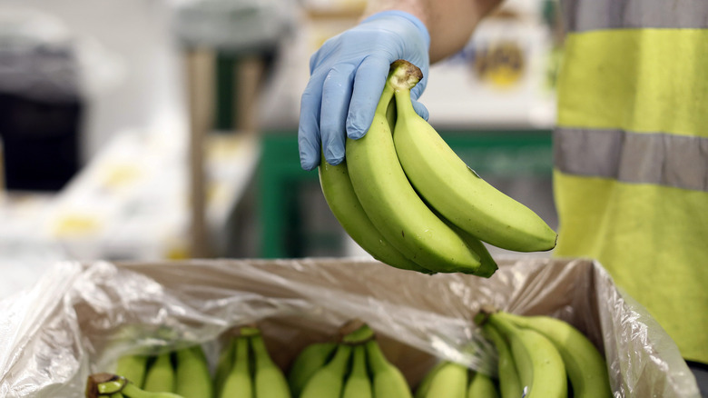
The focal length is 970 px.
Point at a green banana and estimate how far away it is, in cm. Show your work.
Location: (401, 197)
Endpoints: (367, 132), (441, 272)
Apparent span = √((441 − 367)² + (272 − 132)²) = 158 px
Physical span ≈ 12.3 cm
Distance = focal length × physical span ÷ apparent span = 970 × 12.3 ÷ 158 = 75.5 cm
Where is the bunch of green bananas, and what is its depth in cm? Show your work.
Location: (422, 194)
Endpoints: (348, 138), (549, 249)
Apparent span = √((549 − 348)² + (249 − 138)²) = 230 px
Physical span ≈ 18.2 cm
Distance = focal length × physical span ÷ apparent span = 970 × 18.2 ÷ 230 = 76.8 cm
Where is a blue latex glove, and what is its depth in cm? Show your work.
Location: (356, 82)
Endpoints: (299, 160), (410, 14)
Apparent span = √((410 − 299)² + (160 − 14)²) = 183 px
Physical span ≈ 15.8 cm
Distance = focal length × physical span ÷ apparent span = 970 × 15.8 ÷ 183 = 83.7 cm
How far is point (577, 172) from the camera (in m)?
1.02
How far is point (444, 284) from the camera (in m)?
0.95
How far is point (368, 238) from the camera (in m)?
0.79
